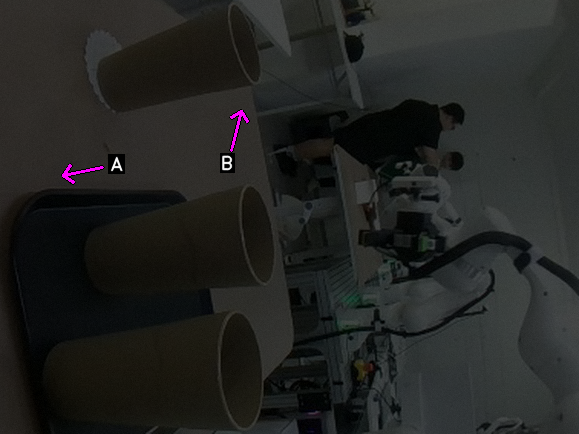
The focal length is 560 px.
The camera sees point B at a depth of 104 cm.
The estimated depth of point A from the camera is 47 cm.
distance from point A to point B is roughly 60 cm
